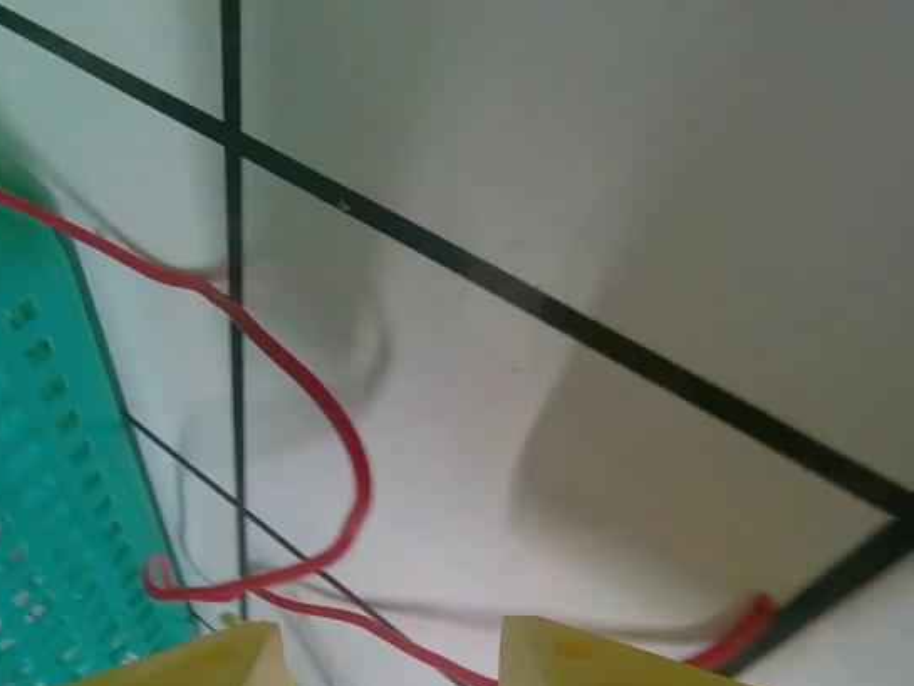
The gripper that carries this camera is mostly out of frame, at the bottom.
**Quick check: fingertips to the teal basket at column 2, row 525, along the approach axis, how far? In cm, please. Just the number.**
5.3

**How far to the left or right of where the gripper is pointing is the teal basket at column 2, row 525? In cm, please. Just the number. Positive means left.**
+8.7

